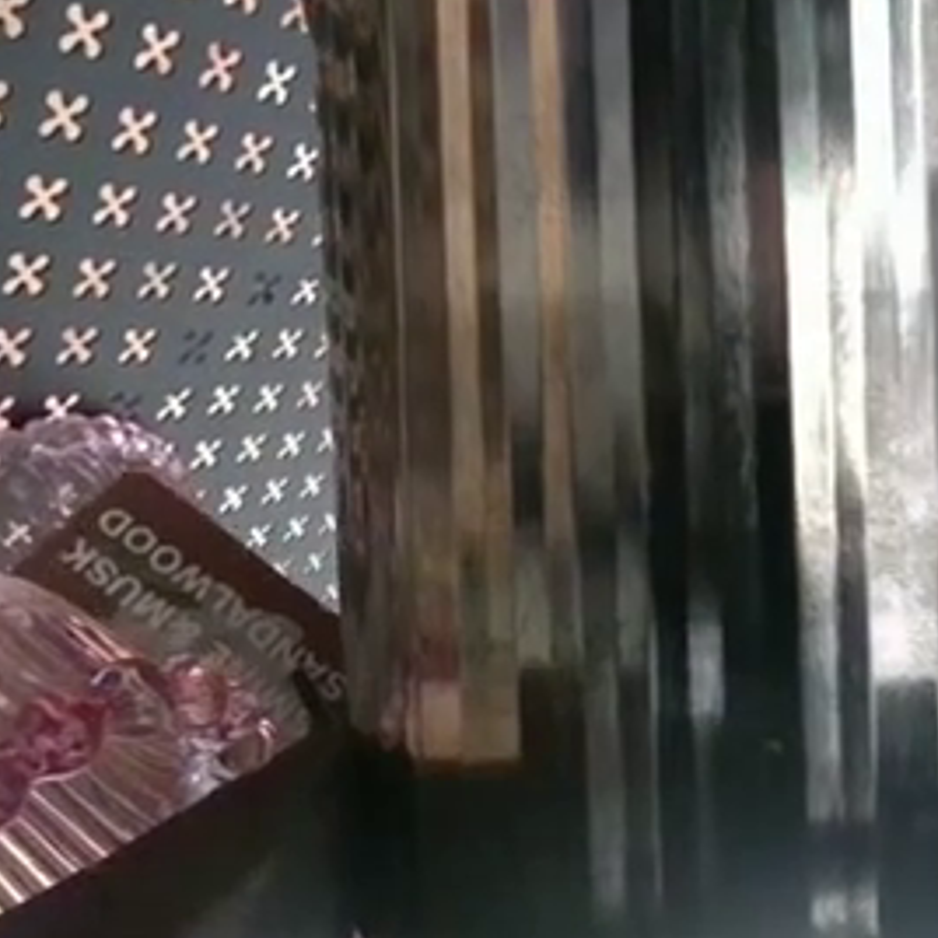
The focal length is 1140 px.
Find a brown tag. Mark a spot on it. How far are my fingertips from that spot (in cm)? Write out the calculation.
Where the fingertips would meet: at (725, 770), depth ≈ 10.9 cm
Brown tag: at (141, 558), depth ≈ 14.5 cm
Ahead = object depth − fingertip depth = 14.5 − 10.9 = 3.6 cm
Right of the fingertips ≈ -7.1 cm
Down from the fingertips ≈ -2.1 cm
Distance = √(ahead² + right² + down²) = √(3.6² + (-7.1)² + (-2.1)²) = 8.2 cm
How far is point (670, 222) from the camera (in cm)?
7.9
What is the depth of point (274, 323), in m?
0.192
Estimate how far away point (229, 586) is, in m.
0.146
